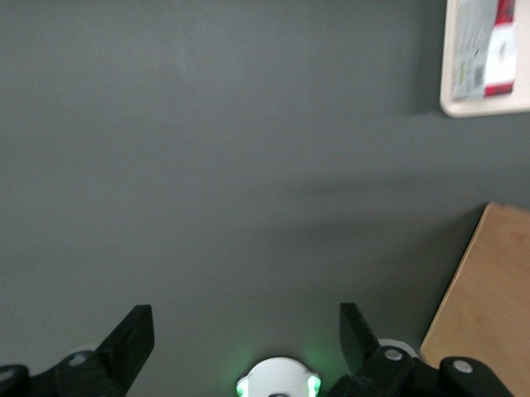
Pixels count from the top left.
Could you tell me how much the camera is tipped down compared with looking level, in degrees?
73°
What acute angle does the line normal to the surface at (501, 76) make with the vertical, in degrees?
19°
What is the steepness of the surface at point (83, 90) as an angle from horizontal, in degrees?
0°
